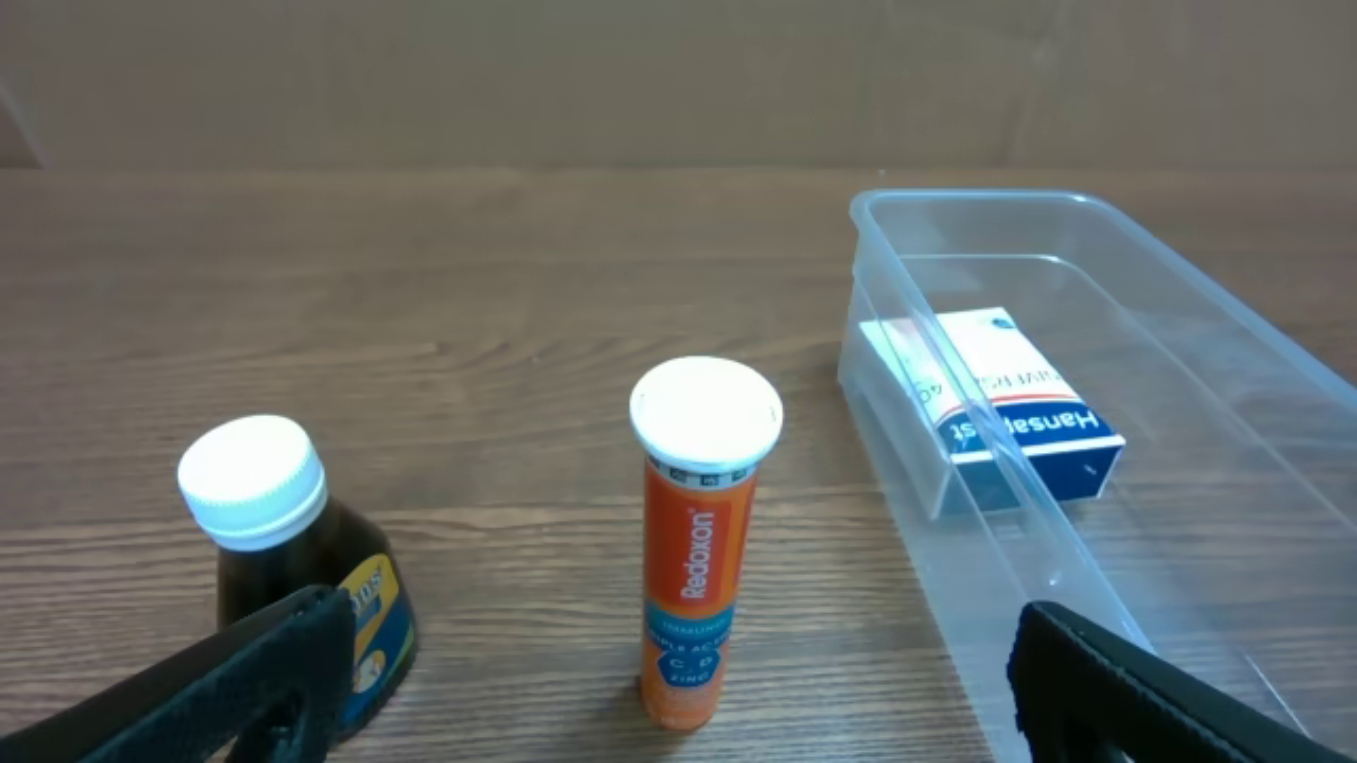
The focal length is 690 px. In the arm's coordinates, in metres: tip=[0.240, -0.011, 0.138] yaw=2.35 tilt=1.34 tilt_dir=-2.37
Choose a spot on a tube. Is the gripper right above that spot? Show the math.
Tube: pixel (700, 539)
Spot straight below the gripper: below the image
Offset right in the image ≈ 0.007 m
Offset up in the image ≈ 0.045 m
Image right, in the arm's axes = (cos(yaw), sin(yaw)) = (cos(2.35), sin(2.35)) = (-0.703, 0.711)
Image up, in the arm's axes = (-sin(yaw), cos(yaw)) = (-0.711, -0.703)
Move = offset right × image right + offset up × image up = 0.007 × (-0.703, 0.711) + 0.045 × (-0.711, -0.703) = (-0.037, -0.027) m
Target = tip + move = (0.240, -0.011) + (-0.037, -0.027) = (0.203, -0.038) m
Distance to move = √((-0.037)² + (-0.027)²) = 0.046 m
Lined up (within 0.02 m)? 0.046 ≥ 0.02, so no
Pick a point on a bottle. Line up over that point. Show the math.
Bottle: pixel (287, 562)
Spot straight below the gripper: below the image
Offset right in the image ≈ -0.098 m
Offset up in the image ≈ 0.055 m
Image right, in the arm's axes = (cos(yaw), sin(yaw)) = (cos(2.35), sin(2.35)) = (-0.703, 0.711)
Image up, in the arm's axes = (-sin(yaw), cos(yaw)) = (-0.711, -0.703)
Move = offset right × image right + offset up × image up = -0.098 × (-0.703, 0.711) + 0.055 × (-0.711, -0.703) = (0.030, -0.108) m
Target = tip + move = (0.240, -0.011) + (0.030, -0.108) = (0.270, -0.119) m
Distance to move = √(0.030² + (-0.108)²) = 0.112 m
Already lined up (within 0.02 m)? 0.112 ≥ 0.02, so no
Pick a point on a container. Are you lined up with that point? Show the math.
Container: pixel (1188, 458)
Spot straight below the gripper: below the image
Offset right in the image ≈ 0.222 m
Offset up in the image ≈ 0.156 m
Image right, in the arm's axes = (cos(yaw), sin(yaw)) = (cos(2.35), sin(2.35)) = (-0.703, 0.711)
Image up, in the arm's axes = (-sin(yaw), cos(yaw)) = (-0.711, -0.703)
Move = offset right × image right + offset up × image up = 0.222 × (-0.703, 0.711) + 0.156 × (-0.711, -0.703) = (-0.267, 0.048) m
Target = tip + move = (0.240, -0.011) + (-0.267, 0.048) = (-0.027, 0.037) m
Distance to move = √((-0.267)² + 0.048²) = 0.271 m
Lined up (within 0.02 m)? 0.271 ≥ 0.02, so no
